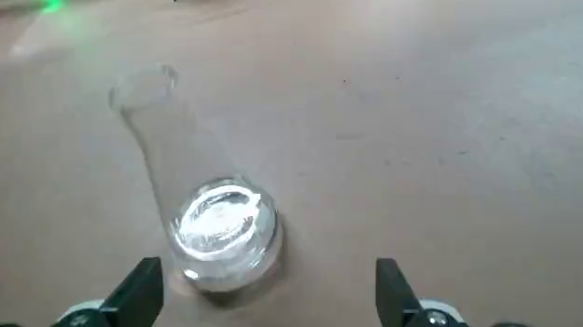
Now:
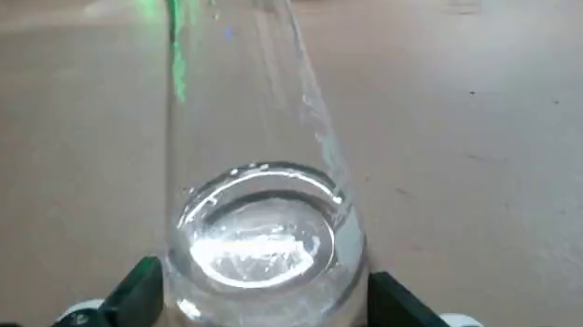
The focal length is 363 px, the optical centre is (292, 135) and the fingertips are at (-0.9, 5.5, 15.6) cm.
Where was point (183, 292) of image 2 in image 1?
[184, 266]
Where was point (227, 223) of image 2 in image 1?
[198, 222]
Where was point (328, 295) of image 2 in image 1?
[261, 244]
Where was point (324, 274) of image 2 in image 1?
[256, 234]
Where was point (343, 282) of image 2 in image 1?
[268, 235]
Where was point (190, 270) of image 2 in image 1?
[186, 255]
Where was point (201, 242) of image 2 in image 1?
[187, 238]
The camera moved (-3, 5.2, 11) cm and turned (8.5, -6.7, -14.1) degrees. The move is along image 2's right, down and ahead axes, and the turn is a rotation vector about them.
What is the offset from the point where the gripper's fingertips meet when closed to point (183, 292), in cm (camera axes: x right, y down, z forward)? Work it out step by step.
Same point in image 1: (184, 266)
Lens distortion: small
With the camera's turn undone = (184, 266) rotated by (-8.5, 6.7, 14.1) degrees = (188, 298)
Disparity in y = 298 − 292 = 6 px, too small to triangulate
Depth by eye ≈ 13.8 cm
Right of the camera = (x − centre x) × depth ÷ focal length = (183 − 292) × 13.8 ÷ 363 = -4.1 cm
Down from the camera = (y − centre y) × depth ÷ focal length = (292 − 135) × 13.8 ÷ 363 = 6.0 cm
From the fingertips = (right, down, depth) − fingertips = (-4.1, 6.0, 13.8) − (-0.9, 5.5, 15.6) = (-3.2, 0.5, -1.8) cm
Between the fingers? maybe
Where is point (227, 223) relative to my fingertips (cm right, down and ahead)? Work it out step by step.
Same point in image 1: (198, 222)
Lens distortion: small, but there's too little parallax to triangulate reliably
Depth by eye ≈ 16.3 cm
Right of the camera = (x − centre x) × depth ÷ focal length = (227 − 292) × 16.3 ÷ 363 = -2.9 cm
Down from the camera = (y − centre y) × depth ÷ focal length = (223 − 135) × 16.3 ÷ 363 = 4.0 cm
From the fingertips = (right, down, depth) − fingertips = (-2.9, 4.0, 16.3) − (-0.9, 5.5, 15.6) = (-2.0, -1.5, 0.7) cm
Between the fingers? maybe
